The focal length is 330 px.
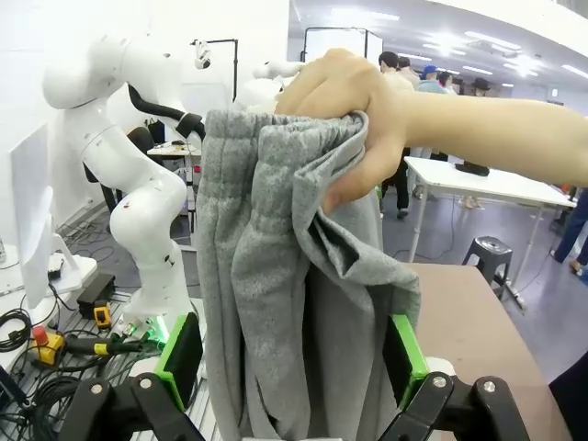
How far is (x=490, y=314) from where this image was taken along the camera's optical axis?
2.248 ft

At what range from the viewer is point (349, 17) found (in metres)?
4.325

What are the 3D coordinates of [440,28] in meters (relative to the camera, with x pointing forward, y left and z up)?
(4.143, -2.259, 3.096)

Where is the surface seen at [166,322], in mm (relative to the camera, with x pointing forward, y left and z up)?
(722, 299, -220)

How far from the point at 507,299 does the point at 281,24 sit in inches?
139.11

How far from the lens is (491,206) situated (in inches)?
155.90

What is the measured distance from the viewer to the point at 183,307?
74.7cm

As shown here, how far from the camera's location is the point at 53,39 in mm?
1872

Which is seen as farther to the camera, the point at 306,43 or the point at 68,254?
the point at 306,43

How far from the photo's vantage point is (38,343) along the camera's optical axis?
23.25 inches

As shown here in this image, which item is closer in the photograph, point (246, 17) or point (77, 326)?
point (77, 326)

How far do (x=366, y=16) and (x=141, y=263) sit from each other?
502.5 cm

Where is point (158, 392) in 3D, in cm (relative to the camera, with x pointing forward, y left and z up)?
(8.4, 4.0, -4.8)

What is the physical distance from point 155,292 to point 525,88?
299.69 inches

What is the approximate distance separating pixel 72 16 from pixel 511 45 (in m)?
5.891

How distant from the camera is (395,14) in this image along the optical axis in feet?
12.686

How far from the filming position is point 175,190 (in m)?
0.693

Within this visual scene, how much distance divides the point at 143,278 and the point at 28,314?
385 mm

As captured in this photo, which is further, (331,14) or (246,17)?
(331,14)

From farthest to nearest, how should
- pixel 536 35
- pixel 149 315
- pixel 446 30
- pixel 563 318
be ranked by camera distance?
pixel 446 30
pixel 536 35
pixel 563 318
pixel 149 315

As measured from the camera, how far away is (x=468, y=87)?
5.413 metres

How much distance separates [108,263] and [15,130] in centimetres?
133.4

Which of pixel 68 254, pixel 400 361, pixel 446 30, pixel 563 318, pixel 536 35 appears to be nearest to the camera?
pixel 400 361
